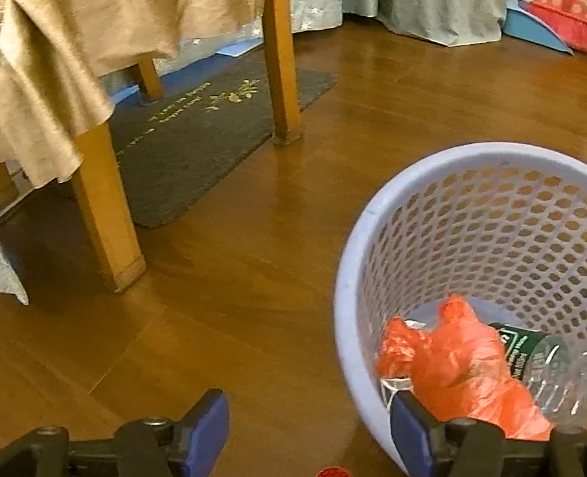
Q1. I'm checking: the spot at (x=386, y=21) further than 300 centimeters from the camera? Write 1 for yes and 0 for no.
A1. 0

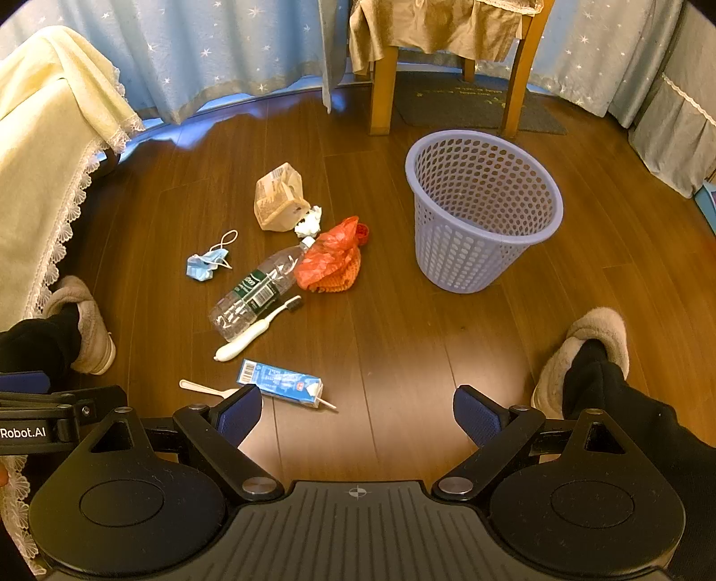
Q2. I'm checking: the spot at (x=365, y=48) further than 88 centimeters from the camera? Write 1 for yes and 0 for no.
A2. 0

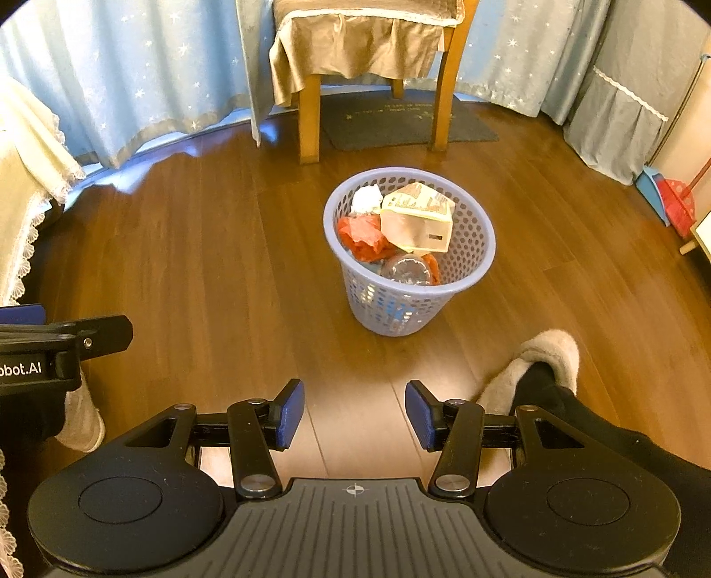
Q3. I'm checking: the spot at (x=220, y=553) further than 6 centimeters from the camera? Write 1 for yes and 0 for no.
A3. 0

